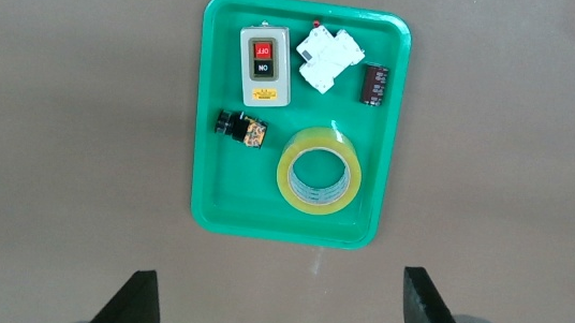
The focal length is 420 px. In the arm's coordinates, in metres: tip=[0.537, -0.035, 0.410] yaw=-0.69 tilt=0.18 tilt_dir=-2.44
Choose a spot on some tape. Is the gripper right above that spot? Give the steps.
Tape: pixel (317, 201)
Spot straight below the gripper: (310, 84)
Error right in the picture ~ 0.007 m
Error up in the picture ~ -0.153 m
Picture right, in the arm's axes = (cos(yaw), sin(yaw)) = (cos(-0.69), sin(-0.69)) = (0.771, -0.637)
Picture up, in the arm's axes = (-sin(yaw), cos(yaw)) = (0.637, 0.771)
Move = error right * picture right + error up * picture up = 0.007 * (0.771, -0.637) + (-0.153) * (0.637, 0.771) = (-0.092, -0.122) m
Target = tip + move = (0.537, -0.035) + (-0.092, -0.122) = (0.445, -0.157) m
Length of the move = sqrt((-0.092)**2 + (-0.122)**2) = 0.153 m
Lined up (within 0.02 m)? 0.153 >= 0.02, so no
